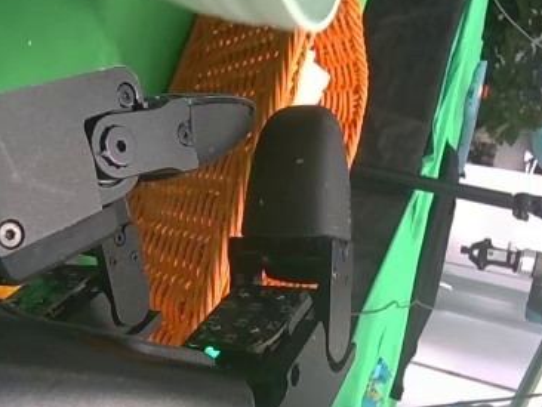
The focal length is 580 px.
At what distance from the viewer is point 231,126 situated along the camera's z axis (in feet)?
0.424

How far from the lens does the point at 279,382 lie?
102 mm

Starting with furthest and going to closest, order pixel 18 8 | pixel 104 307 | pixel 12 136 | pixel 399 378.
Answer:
pixel 399 378 → pixel 18 8 → pixel 104 307 → pixel 12 136

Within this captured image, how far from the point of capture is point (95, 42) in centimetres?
28.2

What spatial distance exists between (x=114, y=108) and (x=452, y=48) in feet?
3.348

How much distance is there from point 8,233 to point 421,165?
0.923 m

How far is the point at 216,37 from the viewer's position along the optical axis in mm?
350

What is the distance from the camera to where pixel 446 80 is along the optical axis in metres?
1.025

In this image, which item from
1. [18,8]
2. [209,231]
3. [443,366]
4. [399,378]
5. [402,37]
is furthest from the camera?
[443,366]

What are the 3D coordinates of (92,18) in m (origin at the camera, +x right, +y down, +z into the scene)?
(-0.084, -0.087, 0.277)

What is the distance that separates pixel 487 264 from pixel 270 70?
4.459ft

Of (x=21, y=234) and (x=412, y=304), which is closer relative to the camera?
(x=21, y=234)

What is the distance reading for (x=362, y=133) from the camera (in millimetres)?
980

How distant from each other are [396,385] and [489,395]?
68.8cm

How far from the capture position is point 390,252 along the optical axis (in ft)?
2.997

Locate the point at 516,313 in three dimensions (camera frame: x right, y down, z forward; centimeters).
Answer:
(65.9, 29.6, 153.3)

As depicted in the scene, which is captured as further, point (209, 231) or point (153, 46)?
point (153, 46)

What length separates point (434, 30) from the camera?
1037 millimetres

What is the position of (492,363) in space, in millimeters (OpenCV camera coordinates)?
(702, 508, 1794)

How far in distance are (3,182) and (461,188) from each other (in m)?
0.882

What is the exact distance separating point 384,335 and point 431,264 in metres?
0.372

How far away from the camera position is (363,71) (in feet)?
1.514

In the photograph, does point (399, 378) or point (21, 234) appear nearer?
point (21, 234)
